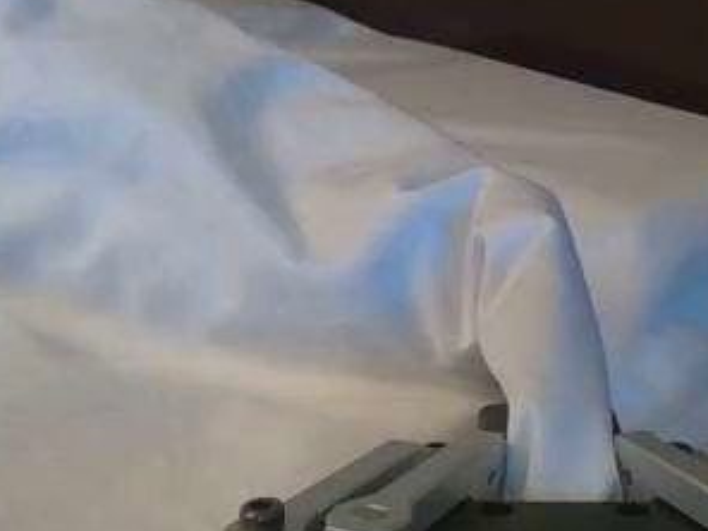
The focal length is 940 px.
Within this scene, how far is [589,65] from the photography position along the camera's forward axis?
111.4cm

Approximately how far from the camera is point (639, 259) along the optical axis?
611 millimetres

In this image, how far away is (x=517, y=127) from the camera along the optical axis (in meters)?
0.806

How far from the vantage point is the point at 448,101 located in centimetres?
88.1

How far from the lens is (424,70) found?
1004 millimetres

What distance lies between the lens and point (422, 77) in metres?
0.978

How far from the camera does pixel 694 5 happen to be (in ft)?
3.209

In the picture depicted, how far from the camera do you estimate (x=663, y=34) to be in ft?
3.340

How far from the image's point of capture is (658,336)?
614 mm
